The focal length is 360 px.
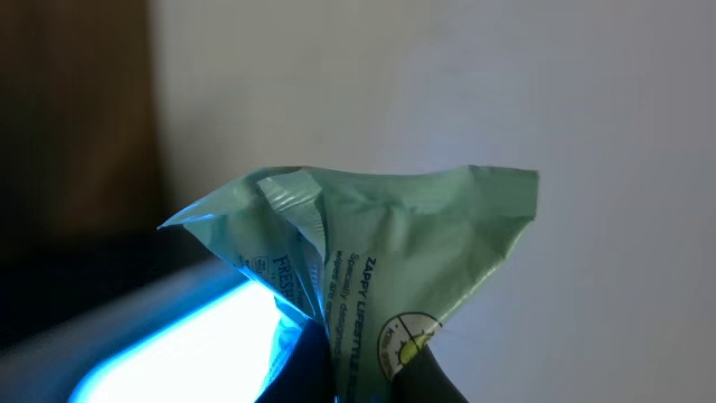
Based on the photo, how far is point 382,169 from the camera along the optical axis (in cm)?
19.1

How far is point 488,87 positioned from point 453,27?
0.107 ft

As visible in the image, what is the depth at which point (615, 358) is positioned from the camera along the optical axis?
198mm

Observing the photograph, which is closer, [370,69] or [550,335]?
[370,69]

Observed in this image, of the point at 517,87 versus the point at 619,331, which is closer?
the point at 517,87

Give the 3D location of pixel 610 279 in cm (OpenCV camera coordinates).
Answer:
(13.3, 4.1, 18.7)

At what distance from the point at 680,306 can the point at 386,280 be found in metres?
0.197

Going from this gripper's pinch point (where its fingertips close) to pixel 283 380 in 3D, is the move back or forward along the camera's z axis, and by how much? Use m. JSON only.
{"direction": "back", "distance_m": 0.036}

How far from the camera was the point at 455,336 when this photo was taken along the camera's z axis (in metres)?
0.208

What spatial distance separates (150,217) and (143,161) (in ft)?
0.101

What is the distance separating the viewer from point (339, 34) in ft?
0.582

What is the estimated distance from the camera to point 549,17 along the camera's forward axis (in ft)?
0.530

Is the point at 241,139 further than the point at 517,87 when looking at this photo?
Yes

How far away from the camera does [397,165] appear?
0.619 ft

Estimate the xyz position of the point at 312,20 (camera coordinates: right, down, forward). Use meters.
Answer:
(-0.021, -0.088, 0.178)

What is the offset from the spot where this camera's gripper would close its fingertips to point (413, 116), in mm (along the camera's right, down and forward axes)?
(29, -76, 87)

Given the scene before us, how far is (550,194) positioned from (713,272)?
0.088 meters

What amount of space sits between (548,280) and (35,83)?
0.243 m

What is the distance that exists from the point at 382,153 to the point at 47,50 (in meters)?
0.142

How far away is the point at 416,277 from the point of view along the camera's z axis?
0.078m

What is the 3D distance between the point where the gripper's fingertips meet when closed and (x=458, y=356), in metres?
0.143

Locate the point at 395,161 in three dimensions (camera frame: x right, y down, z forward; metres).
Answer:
(0.021, -0.020, 0.188)

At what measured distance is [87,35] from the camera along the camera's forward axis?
0.147 metres

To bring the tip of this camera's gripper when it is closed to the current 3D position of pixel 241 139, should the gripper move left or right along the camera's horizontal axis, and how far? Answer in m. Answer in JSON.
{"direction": "left", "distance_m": 0.062}

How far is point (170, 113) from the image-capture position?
0.198 meters
